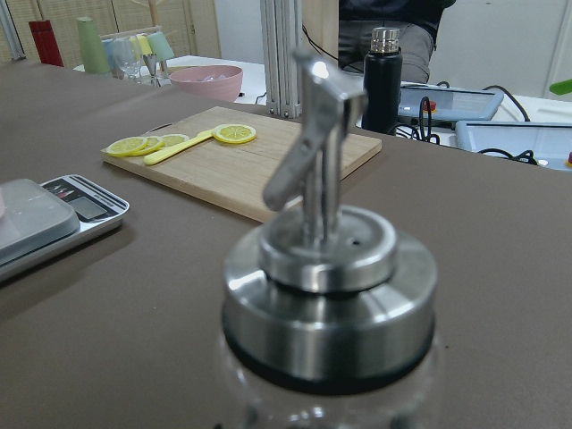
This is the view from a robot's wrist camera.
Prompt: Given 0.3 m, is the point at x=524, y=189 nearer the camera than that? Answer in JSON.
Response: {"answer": false}

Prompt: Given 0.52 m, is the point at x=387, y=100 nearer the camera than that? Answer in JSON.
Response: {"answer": false}

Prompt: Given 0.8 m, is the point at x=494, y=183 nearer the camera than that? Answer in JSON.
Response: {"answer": true}

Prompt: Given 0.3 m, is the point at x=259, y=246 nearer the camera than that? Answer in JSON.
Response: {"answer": true}

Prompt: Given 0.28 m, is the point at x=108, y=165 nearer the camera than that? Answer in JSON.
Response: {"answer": false}

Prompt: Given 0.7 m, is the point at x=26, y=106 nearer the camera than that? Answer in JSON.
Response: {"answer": false}

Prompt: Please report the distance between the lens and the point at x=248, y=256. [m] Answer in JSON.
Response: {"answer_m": 0.198}

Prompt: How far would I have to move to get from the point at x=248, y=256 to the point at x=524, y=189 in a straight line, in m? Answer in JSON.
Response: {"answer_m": 0.397}

